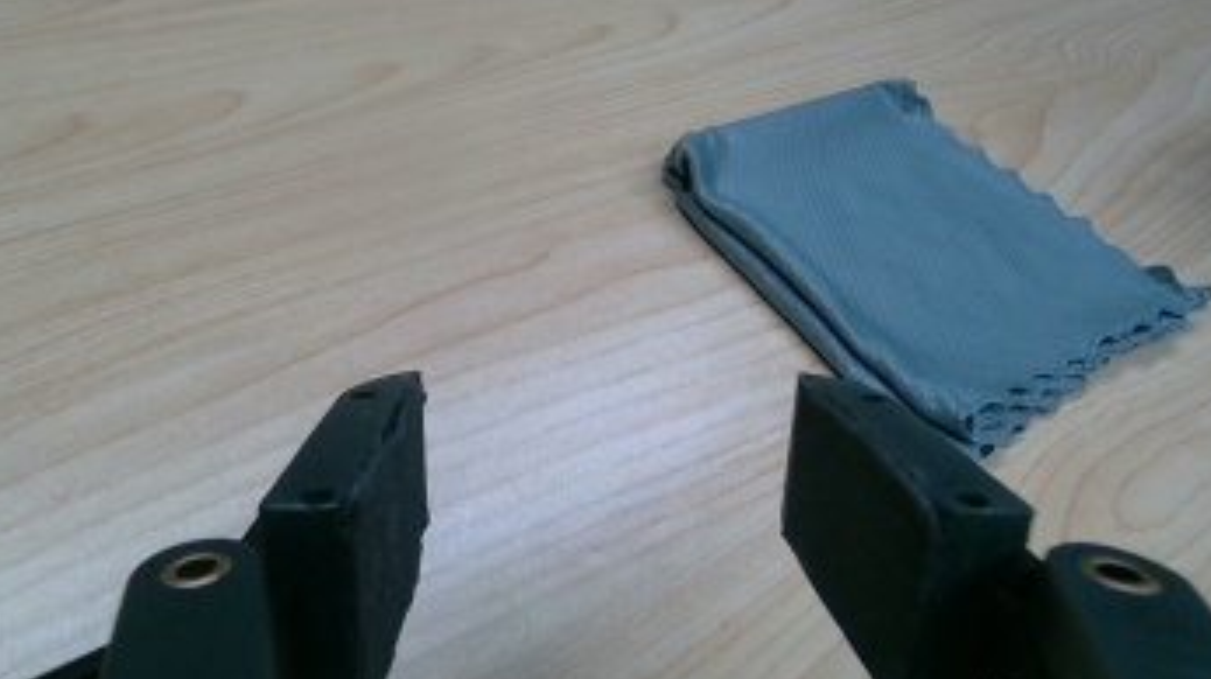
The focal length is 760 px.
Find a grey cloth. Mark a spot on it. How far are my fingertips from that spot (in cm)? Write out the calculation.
Where the fingertips would meet: at (600, 439), depth: about 11.4 cm
Grey cloth: at (953, 292), depth: about 21.2 cm
Forward = object depth - fingertip depth = 21.2 - 11.4 = 9.8 cm
Right of the fingertips: about 10.8 cm
Down from the fingertips: about -3.5 cm
Straight-line distance = sqrt(forward^2 + right^2 + down^2) = sqrt(9.8^2 + 10.8^2 + (-3.5)^2) = 15.0 cm
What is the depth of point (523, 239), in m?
0.20
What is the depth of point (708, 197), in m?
0.21
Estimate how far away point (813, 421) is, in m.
0.09
